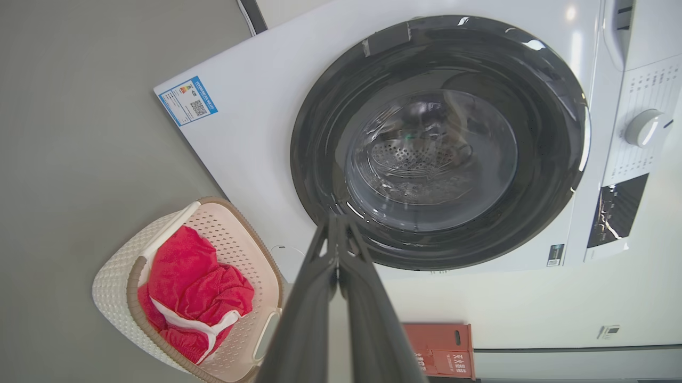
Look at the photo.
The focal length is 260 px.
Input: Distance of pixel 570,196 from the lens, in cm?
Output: 44.0 centimetres.
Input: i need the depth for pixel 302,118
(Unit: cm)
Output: 45.7 centimetres.
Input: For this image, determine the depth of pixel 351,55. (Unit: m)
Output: 0.383 metres.
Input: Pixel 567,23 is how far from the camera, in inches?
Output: 13.2 inches.
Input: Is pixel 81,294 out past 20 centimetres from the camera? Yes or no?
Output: Yes.
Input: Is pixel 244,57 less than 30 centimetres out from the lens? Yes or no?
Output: No.
